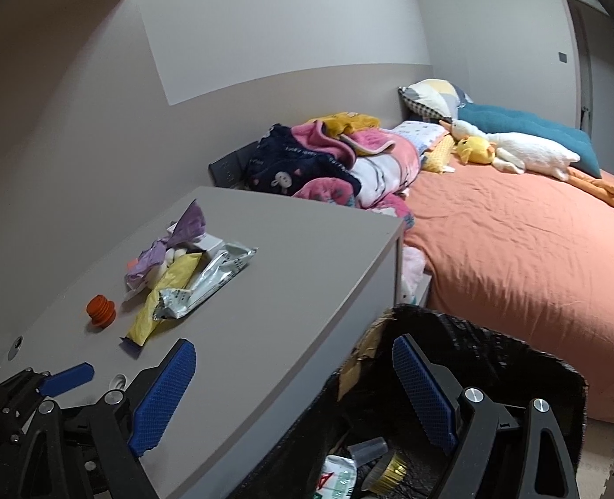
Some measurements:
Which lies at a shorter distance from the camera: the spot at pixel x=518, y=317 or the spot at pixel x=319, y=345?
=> the spot at pixel x=319, y=345
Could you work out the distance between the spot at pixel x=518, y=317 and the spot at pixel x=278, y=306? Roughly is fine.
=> 656mm
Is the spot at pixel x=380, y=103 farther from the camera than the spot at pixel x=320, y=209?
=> yes
